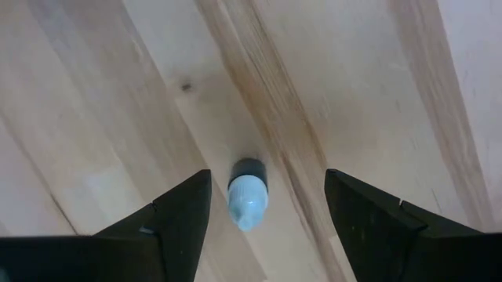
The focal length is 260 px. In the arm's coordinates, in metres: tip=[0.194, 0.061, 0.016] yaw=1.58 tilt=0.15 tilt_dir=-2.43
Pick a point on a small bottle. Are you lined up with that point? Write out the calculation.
Small bottle: pixel (247, 194)
Where the gripper would land: (274, 162)
Gap right in the image ~ -0.010 m
Gap up in the image ~ -0.001 m
Image right, in the arm's axes = (cos(yaw), sin(yaw)) = (cos(1.58), sin(1.58)) = (-0.009, 1.000)
Image up, in the arm's axes = (-sin(yaw), cos(yaw)) = (-1.000, -0.009)
Move = gap right * image right + gap up * image up = -0.010 * (-0.009, 1.000) + (-0.001) * (-1.000, -0.009) = (0.001, -0.010) m
Target = tip + move = (0.194, 0.061) + (0.001, -0.010) = (0.195, 0.051) m
Length of the move = sqrt(0.001**2 + (-0.010)**2) = 0.010 m
Lined up (within 0.02 m)? 0.010 < 0.02, so yes
